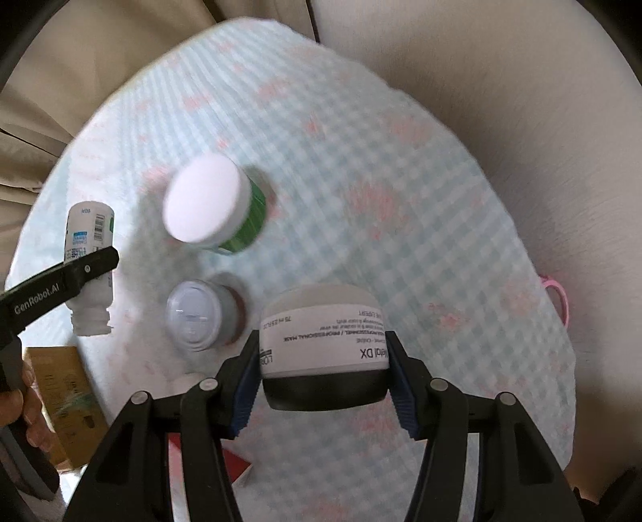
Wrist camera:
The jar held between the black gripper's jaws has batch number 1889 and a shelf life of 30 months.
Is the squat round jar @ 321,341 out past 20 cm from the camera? No
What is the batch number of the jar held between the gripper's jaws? The jar's batch number is 1889.
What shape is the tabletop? Round
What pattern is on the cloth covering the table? Checks with pink flowers
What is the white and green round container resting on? It is resting on the cloth-covered table.
